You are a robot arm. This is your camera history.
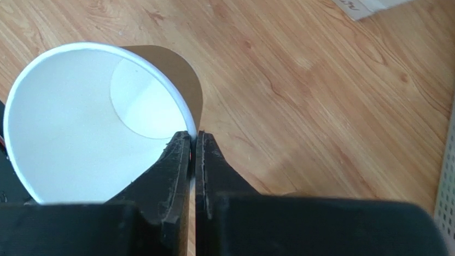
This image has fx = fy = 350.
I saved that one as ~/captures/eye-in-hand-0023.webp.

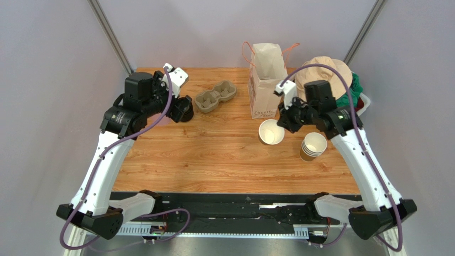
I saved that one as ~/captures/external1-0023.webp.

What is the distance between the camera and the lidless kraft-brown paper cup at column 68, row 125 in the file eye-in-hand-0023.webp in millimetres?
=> The depth is 181 mm.
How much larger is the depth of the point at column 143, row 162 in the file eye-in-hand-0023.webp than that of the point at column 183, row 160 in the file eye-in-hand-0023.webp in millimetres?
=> Just about 101 mm.
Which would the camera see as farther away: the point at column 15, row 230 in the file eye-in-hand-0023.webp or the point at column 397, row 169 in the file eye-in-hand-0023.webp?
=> Looks like the point at column 397, row 169 in the file eye-in-hand-0023.webp.
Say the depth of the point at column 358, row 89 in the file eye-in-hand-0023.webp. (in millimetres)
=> It's about 419 mm away.
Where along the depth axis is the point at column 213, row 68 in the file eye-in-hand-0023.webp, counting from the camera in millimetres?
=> I'd say 405 mm.
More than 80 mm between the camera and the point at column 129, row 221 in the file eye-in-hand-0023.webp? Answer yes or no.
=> No.
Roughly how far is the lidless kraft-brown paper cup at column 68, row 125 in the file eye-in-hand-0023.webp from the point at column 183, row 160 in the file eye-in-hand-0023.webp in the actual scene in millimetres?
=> ~103 mm
